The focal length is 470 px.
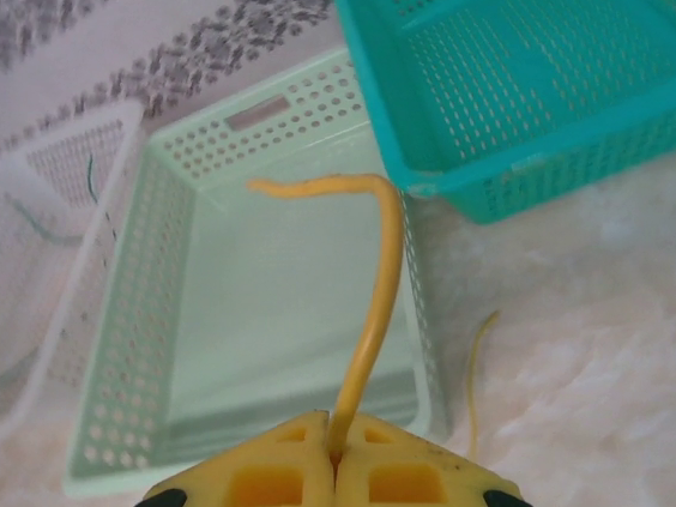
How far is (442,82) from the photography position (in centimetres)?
44.9

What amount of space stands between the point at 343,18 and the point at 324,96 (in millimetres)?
75

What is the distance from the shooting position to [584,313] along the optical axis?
0.296m

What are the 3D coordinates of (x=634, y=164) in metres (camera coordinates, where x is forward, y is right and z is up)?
(0.320, 0.202, 0.060)

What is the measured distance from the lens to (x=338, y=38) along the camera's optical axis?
0.560 metres

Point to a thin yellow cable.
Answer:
(384, 270)

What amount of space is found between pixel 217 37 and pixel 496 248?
400 millimetres

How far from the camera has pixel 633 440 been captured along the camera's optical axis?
25.3 centimetres

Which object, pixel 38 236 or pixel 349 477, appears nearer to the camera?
pixel 349 477

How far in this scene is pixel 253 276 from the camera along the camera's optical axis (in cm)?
43.3

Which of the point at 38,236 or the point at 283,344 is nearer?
the point at 283,344

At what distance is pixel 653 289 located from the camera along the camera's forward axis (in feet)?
0.937

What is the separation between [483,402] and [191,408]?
236 mm

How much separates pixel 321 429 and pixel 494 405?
24.1 cm

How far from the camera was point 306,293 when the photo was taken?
0.397 metres

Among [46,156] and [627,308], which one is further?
[46,156]

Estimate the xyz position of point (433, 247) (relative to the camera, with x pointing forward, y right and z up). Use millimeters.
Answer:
(368, 74, 5)

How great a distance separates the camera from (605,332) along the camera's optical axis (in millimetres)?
285
